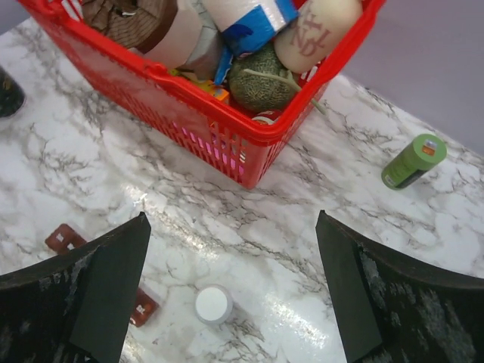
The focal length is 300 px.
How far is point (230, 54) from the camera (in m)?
0.487
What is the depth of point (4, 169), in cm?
51.8
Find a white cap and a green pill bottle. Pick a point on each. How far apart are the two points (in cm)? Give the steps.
White cap: pixel (214, 302), depth ≈ 35.9 cm
Green pill bottle: pixel (426, 151), depth ≈ 42.8 cm
Difference across the image ≈ 35.6 cm
Depth difference = 42.8 - 35.9 = 6.9 cm
Distance = sqrt(difference across the image^2 + depth difference^2) = sqrt(35.6^2 + 6.9^2) = 36.3 cm
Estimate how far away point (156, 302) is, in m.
0.437
